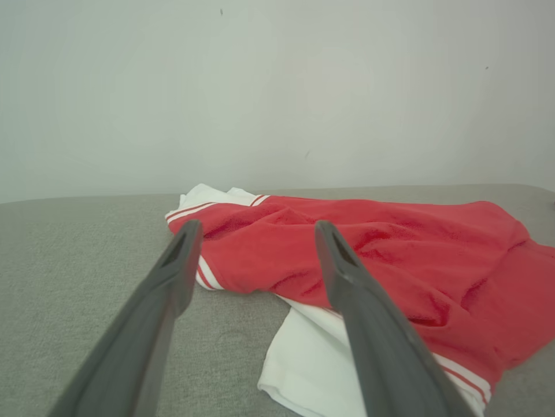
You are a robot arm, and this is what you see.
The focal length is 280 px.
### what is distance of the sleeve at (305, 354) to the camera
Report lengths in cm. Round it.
~20cm

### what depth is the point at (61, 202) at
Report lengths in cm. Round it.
~36cm

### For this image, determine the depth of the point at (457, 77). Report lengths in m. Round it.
~0.64m

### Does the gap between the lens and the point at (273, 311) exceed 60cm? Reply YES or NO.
NO

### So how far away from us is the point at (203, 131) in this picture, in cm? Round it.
~55cm

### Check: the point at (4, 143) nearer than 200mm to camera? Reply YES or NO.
NO

